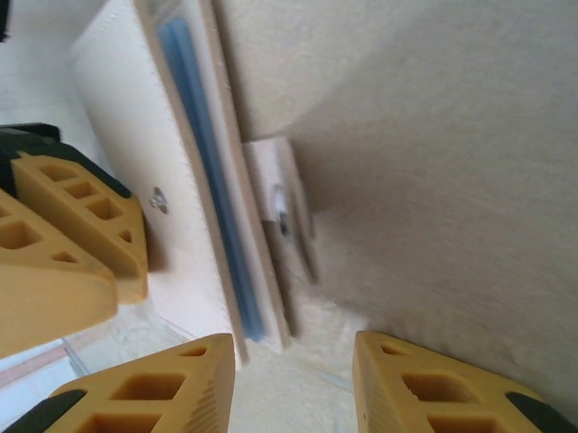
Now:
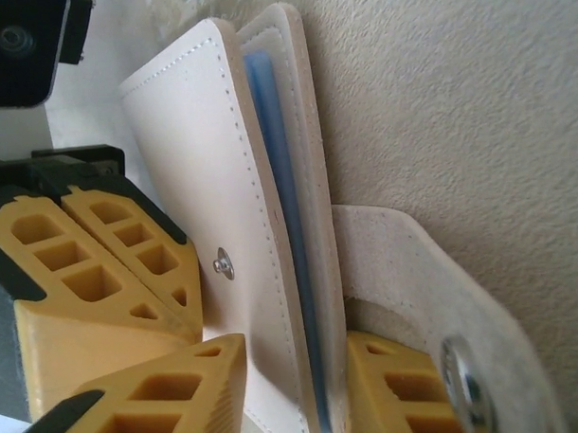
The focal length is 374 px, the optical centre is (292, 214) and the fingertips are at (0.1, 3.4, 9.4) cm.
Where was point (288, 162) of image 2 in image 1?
[205, 108]
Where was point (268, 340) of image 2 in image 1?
[196, 259]
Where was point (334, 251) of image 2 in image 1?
[246, 180]
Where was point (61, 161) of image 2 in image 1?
[7, 132]
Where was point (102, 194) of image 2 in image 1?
[49, 158]
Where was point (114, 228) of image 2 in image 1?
[63, 185]
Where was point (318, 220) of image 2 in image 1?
[229, 152]
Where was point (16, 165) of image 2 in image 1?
out of view
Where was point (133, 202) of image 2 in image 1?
[79, 165]
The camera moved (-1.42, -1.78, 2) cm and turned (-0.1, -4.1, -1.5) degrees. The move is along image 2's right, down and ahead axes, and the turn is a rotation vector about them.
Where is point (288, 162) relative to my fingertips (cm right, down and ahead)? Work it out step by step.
In image 1: (205, 108)
Lens distortion: small
Without the rotation = (205, 108) rotated by (0.1, 4.1, 1.5) degrees = (236, 107)
Disparity in y = 107 - 162 = -55 px
Pixels from centre = 107 - 214 = -107 px
Depth = (focal length · move down - pixels from centre · move ahead) / disparity = (374 · (-1.78) - (-107) · 2) / (-55) = (-665.72 - (-214)) / (-55) = -451.72 / (-55) = 8.2 cm
Right of the camera = (x - centre x) · depth / focal length = (288 - 292) · 8.2 / 374 = -0.1 cm
Down from the camera = (y - centre y) · depth / focal length = (162 - 214) · 8.2 / 374 = -1.1 cm
Offset = (right, down, depth) - fingertips = (-0.1, -1.1, 8.2) - (0.1, 3.4, 9.4) = (-0.2, -4.5, -1.2) cm
Between the fingers? no
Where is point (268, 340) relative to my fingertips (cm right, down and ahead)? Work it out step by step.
In image 1: (196, 259)
Lens distortion: small
Without the rotation = (196, 259) rotated by (0.1, 4.1, 1.5) degrees = (223, 255)
Disparity in y = 255 - 340 = -85 px
Pixels from centre = 255 - 214 = 41 px
Depth = (focal length · move down - pixels from centre · move ahead) / disparity = (374 · (-1.78) - 41 · 2) / (-85) = (-665.72 - 82) / (-85) = -747.72 / (-85) = 8.8 cm
Right of the camera = (x - centre x) · depth / focal length = (268 - 292) · 8.8 / 374 = -0.6 cm
Down from the camera = (y - centre y) · depth / focal length = (340 - 214) · 8.8 / 374 = 3.0 cm
Offset = (right, down, depth) - fingertips = (-0.6, 3.0, 8.8) - (0.1, 3.4, 9.4) = (-0.7, -0.4, -0.6) cm
Between the fingers? yes
